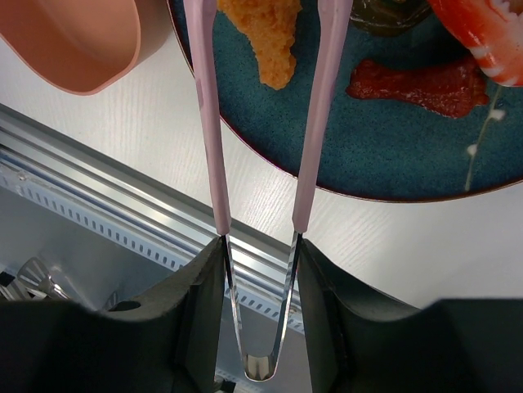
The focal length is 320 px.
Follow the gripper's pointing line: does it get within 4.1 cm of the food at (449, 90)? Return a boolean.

False

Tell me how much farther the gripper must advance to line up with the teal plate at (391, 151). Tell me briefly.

Looks like 6.0 cm.

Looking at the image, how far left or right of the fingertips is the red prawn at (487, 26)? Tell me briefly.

I'd say 8.7 cm right.

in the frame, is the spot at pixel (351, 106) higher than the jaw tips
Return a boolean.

True.

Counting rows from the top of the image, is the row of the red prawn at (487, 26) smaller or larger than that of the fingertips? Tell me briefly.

The row number is smaller for the red prawn at (487, 26).

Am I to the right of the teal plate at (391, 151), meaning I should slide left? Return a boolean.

False

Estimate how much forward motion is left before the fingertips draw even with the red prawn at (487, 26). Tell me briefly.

Still 4.7 cm.

